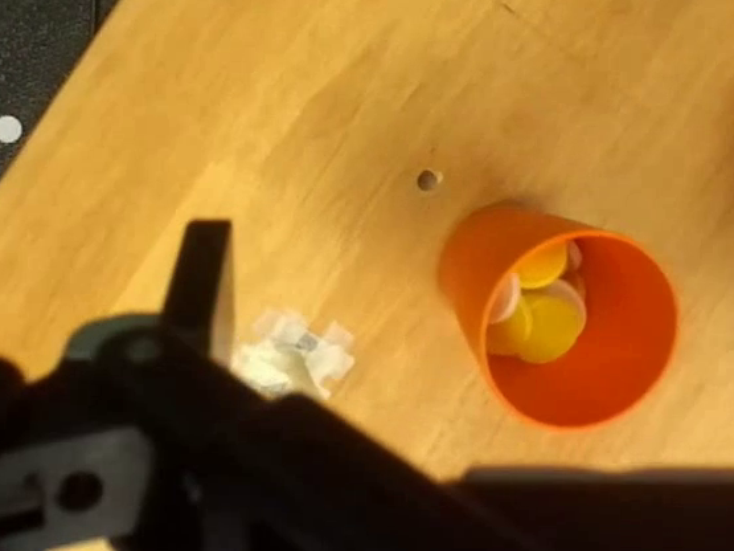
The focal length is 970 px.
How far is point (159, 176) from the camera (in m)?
0.406
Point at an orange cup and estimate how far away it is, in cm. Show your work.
Location: (575, 391)
Opposite edges: (441, 286), (670, 358)
Size in pixels = √((670 − 441)² + (358 − 286)²) = 240 px
Physical size ≈ 9.1 cm
Depth = focal length × physical size / size in pixels = 970 × 9.1 / 240 = 36.8 cm
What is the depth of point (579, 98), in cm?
42.9
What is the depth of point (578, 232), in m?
0.345
